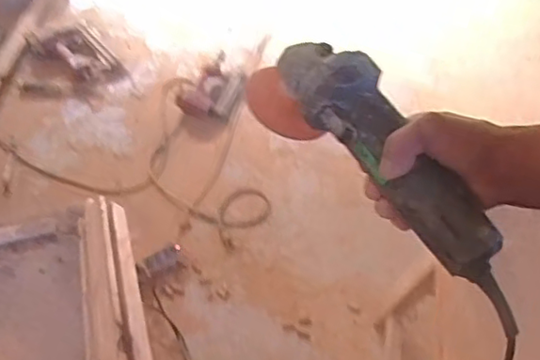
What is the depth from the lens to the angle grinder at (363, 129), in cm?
55.0
